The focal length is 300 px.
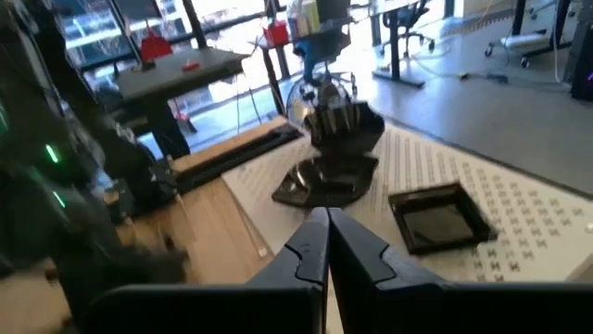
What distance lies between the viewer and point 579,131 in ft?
6.231

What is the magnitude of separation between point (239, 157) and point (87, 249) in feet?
1.514

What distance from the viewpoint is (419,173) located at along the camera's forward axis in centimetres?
31.3

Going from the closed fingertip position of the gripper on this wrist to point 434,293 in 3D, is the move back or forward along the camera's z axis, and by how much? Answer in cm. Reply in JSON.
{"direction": "back", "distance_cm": 7.1}

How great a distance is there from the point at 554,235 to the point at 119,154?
0.643 metres

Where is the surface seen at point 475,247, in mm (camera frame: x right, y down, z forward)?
(131, 61, 224)

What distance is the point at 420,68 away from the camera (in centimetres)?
341.6

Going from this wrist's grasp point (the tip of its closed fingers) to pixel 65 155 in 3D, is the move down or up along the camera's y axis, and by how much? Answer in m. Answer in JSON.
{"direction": "up", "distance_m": 0.030}

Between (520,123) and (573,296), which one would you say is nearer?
(573,296)

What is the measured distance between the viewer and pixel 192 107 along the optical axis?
357.7cm

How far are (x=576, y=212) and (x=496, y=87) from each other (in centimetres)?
294.0

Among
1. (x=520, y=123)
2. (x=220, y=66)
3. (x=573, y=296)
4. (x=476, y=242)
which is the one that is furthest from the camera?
(x=520, y=123)

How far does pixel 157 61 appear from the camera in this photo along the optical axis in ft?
4.581

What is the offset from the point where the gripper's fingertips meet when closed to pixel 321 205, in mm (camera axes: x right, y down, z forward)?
(7, 17, 163)

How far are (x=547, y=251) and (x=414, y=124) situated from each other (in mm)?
2381

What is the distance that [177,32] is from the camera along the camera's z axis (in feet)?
10.316

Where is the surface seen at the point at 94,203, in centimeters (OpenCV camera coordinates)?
(-21.3, 3.8, 30.4)

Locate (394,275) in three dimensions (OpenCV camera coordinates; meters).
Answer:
(0.019, 0.022, 0.061)

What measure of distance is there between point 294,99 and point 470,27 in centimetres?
332.3

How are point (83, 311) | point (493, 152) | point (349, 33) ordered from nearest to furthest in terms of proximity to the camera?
point (83, 311) → point (493, 152) → point (349, 33)

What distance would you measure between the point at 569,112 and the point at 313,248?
279.1 centimetres

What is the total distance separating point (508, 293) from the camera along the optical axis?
0.035 m

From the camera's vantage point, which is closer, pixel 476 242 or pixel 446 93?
pixel 476 242

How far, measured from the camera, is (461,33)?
406.5cm

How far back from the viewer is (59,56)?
43.8 cm

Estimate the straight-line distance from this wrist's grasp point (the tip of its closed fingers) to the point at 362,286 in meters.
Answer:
0.044

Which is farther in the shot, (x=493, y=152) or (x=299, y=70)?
(x=299, y=70)
